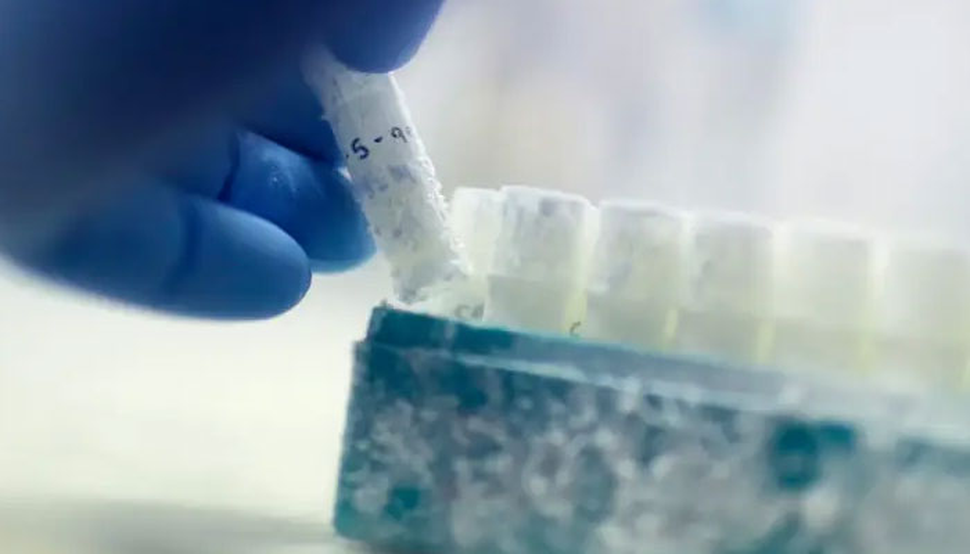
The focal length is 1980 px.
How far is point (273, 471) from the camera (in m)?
0.30
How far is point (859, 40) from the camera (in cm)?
33.7
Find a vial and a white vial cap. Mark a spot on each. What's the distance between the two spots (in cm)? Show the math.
Vial: at (394, 184), depth ≈ 27.2 cm
White vial cap: at (825, 274), depth ≈ 27.1 cm
Difference across the image ≈ 6.0 cm
Depth difference = 27.2 - 27.1 = 0.1 cm
Total distance = sqrt(difference across the image^2 + depth difference^2) = sqrt(6.0^2 + 0.1^2) = 6.0 cm
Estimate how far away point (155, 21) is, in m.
0.22
